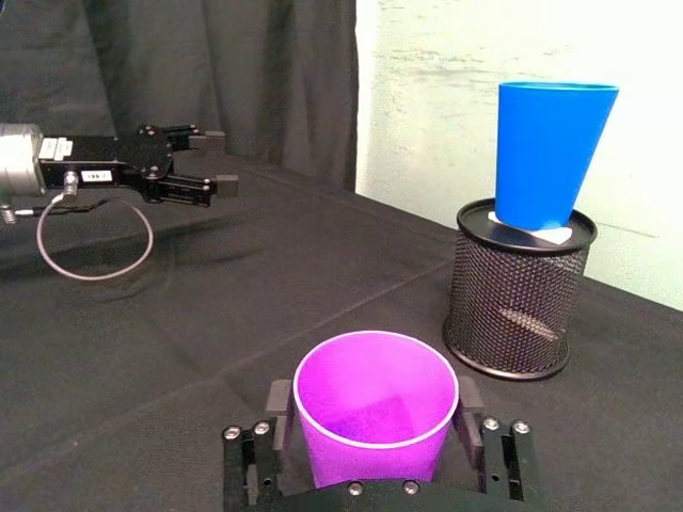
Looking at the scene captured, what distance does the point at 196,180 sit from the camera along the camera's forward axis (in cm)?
35.1

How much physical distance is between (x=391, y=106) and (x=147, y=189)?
68.9 cm

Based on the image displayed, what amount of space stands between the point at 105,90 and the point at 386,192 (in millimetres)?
603

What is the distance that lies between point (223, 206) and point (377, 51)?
54.4 cm

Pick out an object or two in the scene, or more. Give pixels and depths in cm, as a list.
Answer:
- cup (374,412): 17.4 cm

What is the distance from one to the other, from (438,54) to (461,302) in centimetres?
66.0

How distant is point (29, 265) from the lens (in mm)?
421

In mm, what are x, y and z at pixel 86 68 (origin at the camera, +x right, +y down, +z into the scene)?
(-411, -305, 674)

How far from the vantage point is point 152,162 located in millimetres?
349

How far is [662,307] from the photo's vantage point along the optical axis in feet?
1.164

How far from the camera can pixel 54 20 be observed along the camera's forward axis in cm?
63.2

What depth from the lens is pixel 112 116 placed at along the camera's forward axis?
2.385ft

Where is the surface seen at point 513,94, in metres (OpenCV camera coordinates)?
(0.095, -0.089, 0.228)

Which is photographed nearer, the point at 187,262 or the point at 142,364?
the point at 142,364

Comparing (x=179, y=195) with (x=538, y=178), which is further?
(x=179, y=195)

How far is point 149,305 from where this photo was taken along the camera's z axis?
0.356m

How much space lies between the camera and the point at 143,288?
382mm
